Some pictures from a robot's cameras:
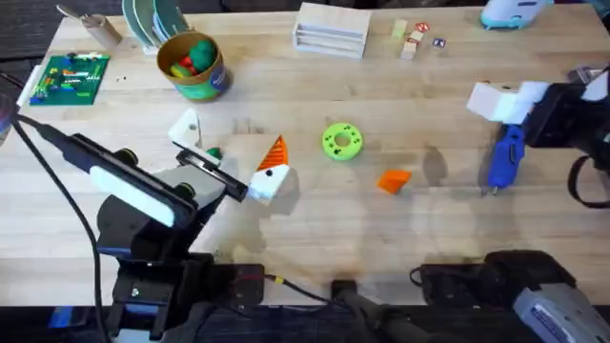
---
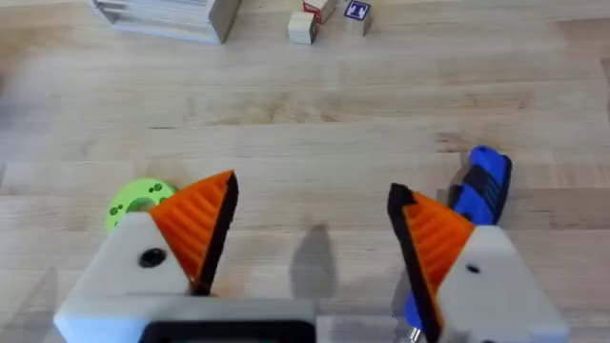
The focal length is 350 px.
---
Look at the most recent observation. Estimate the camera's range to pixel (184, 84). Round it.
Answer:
About 48 centimeters.
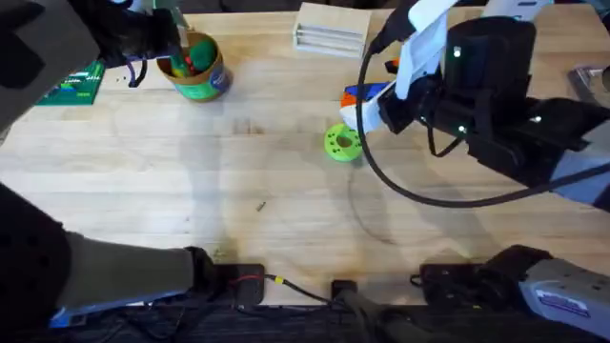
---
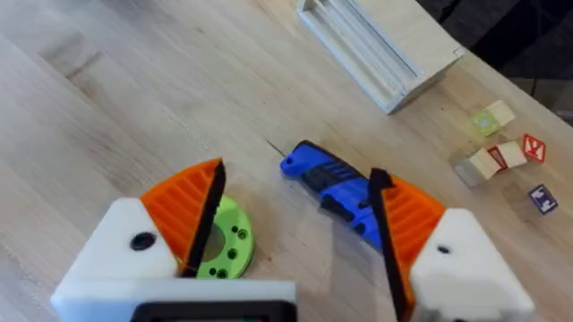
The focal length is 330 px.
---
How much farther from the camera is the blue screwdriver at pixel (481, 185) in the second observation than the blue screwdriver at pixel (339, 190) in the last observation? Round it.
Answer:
5 centimeters.
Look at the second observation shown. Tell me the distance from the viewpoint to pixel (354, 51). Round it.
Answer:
About 47 centimeters.
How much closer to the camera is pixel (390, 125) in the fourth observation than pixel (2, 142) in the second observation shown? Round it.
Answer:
8 centimeters.
